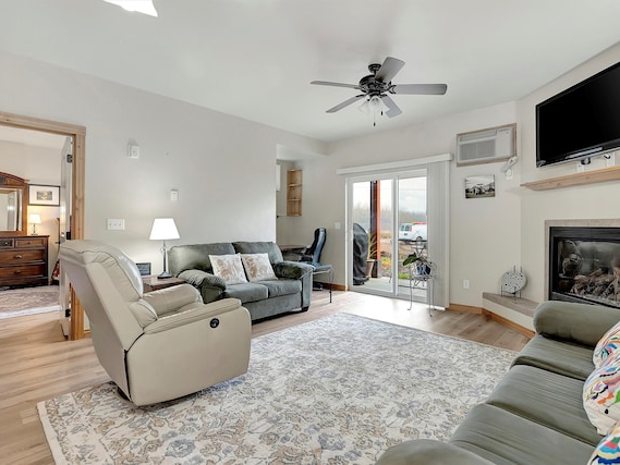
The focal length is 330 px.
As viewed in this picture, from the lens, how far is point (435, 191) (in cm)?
470

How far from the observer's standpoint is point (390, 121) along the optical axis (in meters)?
4.83

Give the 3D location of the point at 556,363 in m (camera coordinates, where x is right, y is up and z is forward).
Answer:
(1.23, -0.65, 1.60)

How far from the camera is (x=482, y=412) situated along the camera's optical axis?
3.96 feet

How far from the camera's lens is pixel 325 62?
121 inches

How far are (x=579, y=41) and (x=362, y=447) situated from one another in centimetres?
350

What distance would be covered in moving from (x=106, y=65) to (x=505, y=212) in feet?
15.6

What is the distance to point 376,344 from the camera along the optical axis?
3.14 meters

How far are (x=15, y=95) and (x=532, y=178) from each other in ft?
17.6

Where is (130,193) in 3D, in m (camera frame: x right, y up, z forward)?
(-2.03, 0.44, 3.78)

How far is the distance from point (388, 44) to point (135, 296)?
2695 millimetres

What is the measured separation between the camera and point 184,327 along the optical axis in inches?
79.8

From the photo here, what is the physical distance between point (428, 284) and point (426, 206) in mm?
1158

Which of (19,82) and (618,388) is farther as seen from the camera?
(19,82)

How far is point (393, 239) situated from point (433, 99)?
84.9 inches

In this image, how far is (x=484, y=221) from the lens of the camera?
14.1 feet

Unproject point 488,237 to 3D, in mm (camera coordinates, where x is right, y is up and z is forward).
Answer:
(2367, -71, 4264)

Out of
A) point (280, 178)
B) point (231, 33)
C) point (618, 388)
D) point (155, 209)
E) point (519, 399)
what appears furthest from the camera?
point (280, 178)

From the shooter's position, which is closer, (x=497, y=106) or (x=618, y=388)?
(x=618, y=388)

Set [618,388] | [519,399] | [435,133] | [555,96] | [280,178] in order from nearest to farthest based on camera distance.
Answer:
[618,388] < [519,399] < [555,96] < [435,133] < [280,178]

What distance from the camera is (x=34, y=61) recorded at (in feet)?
10.3

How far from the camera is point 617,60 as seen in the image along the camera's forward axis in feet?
8.98
